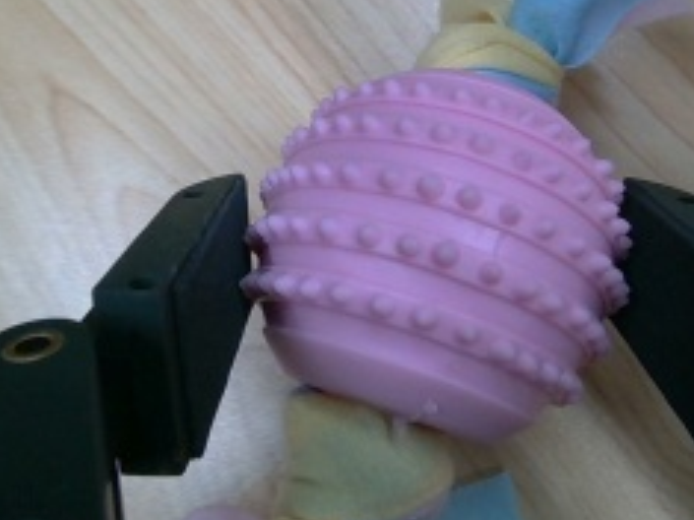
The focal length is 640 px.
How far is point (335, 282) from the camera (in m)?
0.08
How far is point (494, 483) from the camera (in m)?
0.12
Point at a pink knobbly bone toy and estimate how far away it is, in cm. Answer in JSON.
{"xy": [438, 237], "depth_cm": 7.5}
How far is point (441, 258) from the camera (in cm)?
7.4
